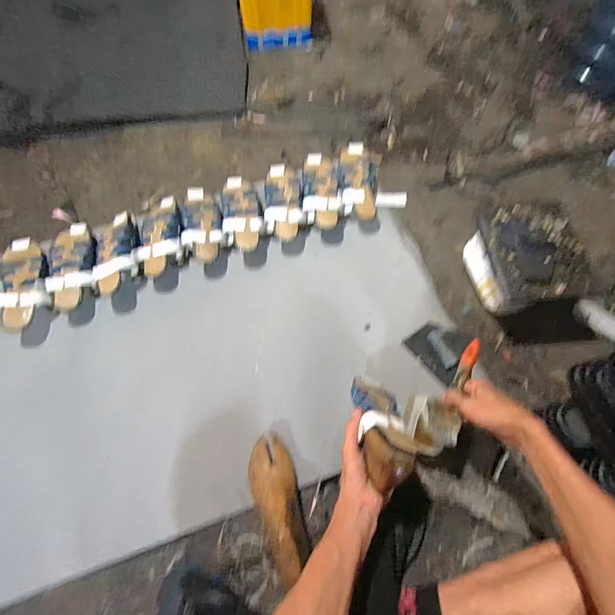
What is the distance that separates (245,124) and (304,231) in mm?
455

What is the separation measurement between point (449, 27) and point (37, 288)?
154.6 centimetres

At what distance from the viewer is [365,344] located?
74.4 cm

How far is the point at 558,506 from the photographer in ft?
1.283

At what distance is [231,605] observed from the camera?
0.553 metres

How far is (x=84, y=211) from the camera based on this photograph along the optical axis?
0.921m

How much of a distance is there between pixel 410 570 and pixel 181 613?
0.378 m

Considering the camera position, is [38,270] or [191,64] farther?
[191,64]

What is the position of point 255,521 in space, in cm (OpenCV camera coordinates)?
(-8.8, 36.4, 58.1)

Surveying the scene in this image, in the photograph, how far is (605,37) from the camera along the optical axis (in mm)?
972

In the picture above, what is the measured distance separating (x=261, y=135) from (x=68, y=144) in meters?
0.572

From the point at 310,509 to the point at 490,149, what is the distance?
1031 mm

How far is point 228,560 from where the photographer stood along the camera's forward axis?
0.569 metres

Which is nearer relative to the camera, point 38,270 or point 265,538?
point 265,538

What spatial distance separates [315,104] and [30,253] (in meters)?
0.889

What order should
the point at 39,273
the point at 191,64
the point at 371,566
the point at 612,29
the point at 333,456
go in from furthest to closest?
the point at 191,64
the point at 612,29
the point at 39,273
the point at 333,456
the point at 371,566

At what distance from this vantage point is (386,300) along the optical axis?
30.85 inches

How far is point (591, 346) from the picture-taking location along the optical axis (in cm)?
71.8

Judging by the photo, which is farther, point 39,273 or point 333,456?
point 39,273

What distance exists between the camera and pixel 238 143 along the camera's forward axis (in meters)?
1.009

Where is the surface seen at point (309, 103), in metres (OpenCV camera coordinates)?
(0.007, -0.649, 1.068)

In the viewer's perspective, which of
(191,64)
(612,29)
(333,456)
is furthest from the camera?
(191,64)

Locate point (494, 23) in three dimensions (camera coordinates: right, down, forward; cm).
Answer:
(67.9, -103.3, 120.4)
